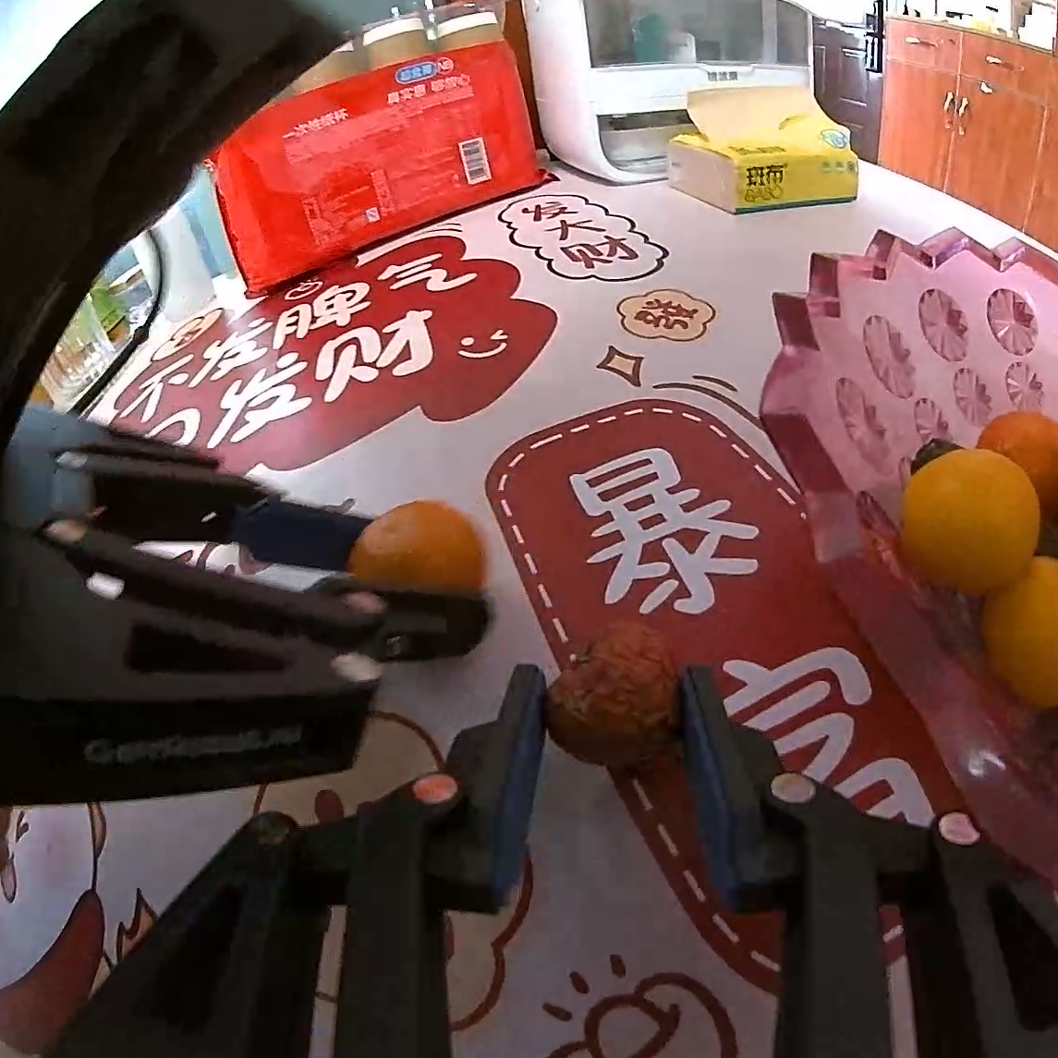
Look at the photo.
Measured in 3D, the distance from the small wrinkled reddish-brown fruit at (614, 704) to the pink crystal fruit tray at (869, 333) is 135 mm.
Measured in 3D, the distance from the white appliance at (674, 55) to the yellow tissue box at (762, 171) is 145 mm.
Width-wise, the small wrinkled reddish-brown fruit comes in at 27 mm.
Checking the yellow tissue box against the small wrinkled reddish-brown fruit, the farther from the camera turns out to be the yellow tissue box.
